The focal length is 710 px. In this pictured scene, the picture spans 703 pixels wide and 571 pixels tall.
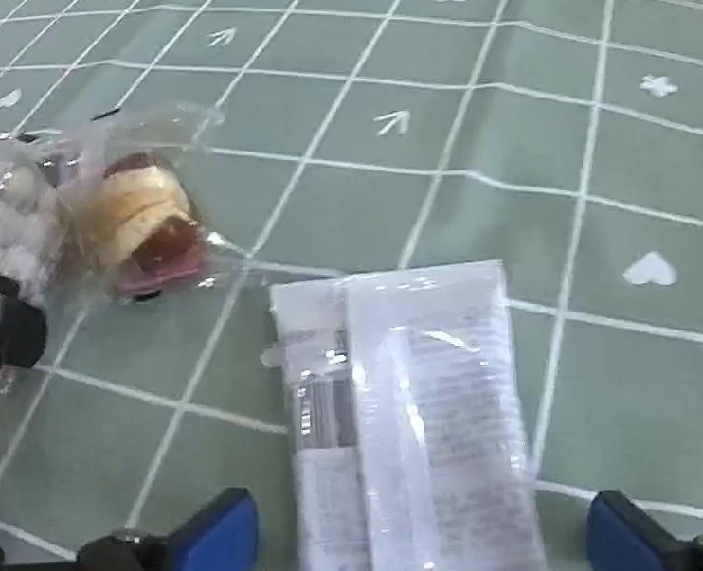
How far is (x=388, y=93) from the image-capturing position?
262 millimetres

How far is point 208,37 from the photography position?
0.31 metres

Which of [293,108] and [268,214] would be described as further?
[293,108]

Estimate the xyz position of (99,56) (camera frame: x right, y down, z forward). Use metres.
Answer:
(-0.122, -0.110, 0.314)

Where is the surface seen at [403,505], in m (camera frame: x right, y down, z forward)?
(0.011, 0.048, 0.152)

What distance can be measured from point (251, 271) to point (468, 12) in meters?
0.16

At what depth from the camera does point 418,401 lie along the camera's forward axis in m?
0.17

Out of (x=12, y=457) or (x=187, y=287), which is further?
(x=187, y=287)

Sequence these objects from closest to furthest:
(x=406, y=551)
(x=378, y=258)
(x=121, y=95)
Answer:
1. (x=406, y=551)
2. (x=378, y=258)
3. (x=121, y=95)

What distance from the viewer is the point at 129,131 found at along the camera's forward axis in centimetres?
20.0

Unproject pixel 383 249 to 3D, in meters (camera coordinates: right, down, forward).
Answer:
(0.009, -0.011, 0.212)

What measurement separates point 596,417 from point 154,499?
0.11 metres

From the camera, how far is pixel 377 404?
16.7 centimetres

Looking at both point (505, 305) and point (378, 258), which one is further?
point (378, 258)

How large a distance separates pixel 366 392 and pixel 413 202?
0.08m

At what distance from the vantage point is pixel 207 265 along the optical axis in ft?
0.72

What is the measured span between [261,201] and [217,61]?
0.315 ft

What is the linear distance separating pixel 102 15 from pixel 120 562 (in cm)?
33.2

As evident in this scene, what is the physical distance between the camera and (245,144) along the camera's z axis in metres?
0.25

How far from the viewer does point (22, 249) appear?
8.17 inches

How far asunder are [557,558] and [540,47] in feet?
0.67

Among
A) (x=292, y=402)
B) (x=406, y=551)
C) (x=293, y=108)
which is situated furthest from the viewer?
(x=293, y=108)

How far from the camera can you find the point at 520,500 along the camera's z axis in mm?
151
